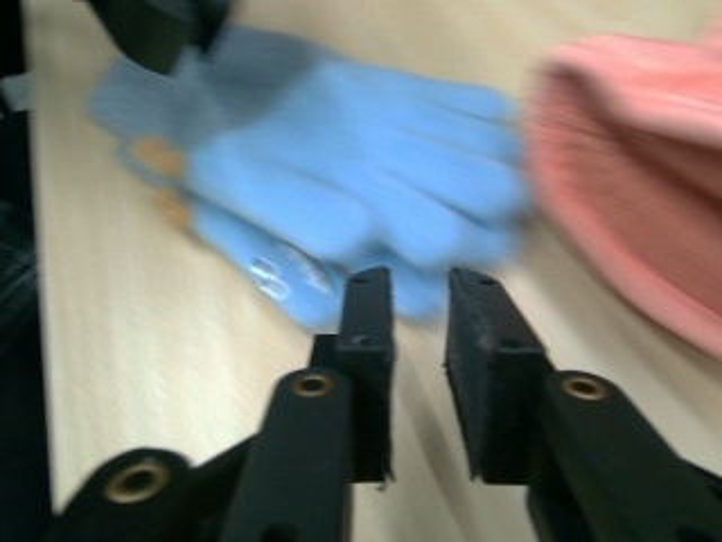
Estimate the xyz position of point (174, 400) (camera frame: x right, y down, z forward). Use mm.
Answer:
(-51, 36, 136)

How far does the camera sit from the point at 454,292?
9.2cm

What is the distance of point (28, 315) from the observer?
0.232 metres

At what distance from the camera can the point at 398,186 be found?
0.144 m

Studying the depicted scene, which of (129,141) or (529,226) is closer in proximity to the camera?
(529,226)

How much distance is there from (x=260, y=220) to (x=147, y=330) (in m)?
0.048

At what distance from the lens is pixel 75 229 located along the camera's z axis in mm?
174

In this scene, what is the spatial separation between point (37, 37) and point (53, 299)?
16.3cm

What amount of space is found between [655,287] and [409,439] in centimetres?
7.1

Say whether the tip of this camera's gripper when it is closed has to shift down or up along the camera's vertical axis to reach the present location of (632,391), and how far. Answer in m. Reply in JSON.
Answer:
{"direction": "down", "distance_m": 0.024}

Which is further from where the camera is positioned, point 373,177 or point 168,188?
point 168,188

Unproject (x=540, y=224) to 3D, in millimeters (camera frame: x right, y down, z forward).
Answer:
(55, -14, 148)

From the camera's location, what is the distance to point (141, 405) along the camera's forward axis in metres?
0.137

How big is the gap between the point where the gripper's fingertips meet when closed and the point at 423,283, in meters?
0.021

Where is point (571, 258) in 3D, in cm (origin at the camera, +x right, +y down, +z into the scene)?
(6.1, -0.4, 14.1)

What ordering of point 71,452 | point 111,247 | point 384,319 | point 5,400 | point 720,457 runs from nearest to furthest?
point 384,319, point 720,457, point 71,452, point 111,247, point 5,400

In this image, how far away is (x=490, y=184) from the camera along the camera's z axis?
0.483ft

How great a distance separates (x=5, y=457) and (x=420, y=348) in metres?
0.187

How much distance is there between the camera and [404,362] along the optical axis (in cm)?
13.2

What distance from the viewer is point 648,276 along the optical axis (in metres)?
0.121

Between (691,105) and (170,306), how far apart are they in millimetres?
144

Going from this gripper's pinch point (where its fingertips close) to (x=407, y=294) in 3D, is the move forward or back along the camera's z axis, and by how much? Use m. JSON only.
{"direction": "forward", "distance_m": 0.019}

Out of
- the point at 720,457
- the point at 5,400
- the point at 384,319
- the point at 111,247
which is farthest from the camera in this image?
the point at 5,400

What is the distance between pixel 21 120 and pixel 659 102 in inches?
12.17

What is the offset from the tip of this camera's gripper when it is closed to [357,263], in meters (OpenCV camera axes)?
(-0.012, -0.008, 0.014)

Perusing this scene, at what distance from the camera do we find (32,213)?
0.256 m
